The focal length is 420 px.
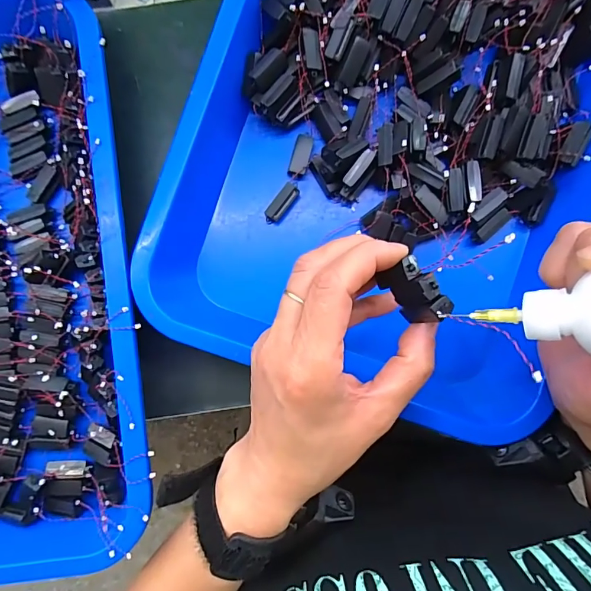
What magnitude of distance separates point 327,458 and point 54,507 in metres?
0.204

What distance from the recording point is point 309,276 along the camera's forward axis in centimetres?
19.5

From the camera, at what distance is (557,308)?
0.158 metres

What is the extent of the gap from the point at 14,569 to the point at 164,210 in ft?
0.783

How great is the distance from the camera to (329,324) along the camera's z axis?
18.1 cm

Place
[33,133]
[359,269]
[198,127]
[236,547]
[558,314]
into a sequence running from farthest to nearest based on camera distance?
[33,133] > [198,127] > [236,547] > [359,269] > [558,314]

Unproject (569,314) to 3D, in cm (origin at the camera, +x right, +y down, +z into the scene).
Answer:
(10.2, 0.7, 15.5)

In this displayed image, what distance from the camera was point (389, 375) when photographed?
20.4 centimetres

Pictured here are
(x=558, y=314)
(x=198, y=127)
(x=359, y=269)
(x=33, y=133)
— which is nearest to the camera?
(x=558, y=314)

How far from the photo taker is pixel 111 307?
0.254 meters

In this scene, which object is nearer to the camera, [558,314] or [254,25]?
[558,314]

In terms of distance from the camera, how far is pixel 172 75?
30.4 centimetres

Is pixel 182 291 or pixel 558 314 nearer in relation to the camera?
pixel 558 314

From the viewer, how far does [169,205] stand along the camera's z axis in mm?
257

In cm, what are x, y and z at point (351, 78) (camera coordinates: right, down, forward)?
(3.8, -14.6, 27.9)

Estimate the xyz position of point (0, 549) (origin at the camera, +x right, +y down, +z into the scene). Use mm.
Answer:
(-186, 160, 262)

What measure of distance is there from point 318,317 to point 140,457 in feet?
0.491

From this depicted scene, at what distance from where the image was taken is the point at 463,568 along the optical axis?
0.736 ft

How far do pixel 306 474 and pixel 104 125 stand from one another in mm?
237

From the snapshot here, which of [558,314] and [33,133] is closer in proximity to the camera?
[558,314]

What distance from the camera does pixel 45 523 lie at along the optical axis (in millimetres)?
272

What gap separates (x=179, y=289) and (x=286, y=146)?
0.416ft

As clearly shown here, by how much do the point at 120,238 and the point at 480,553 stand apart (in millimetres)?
281
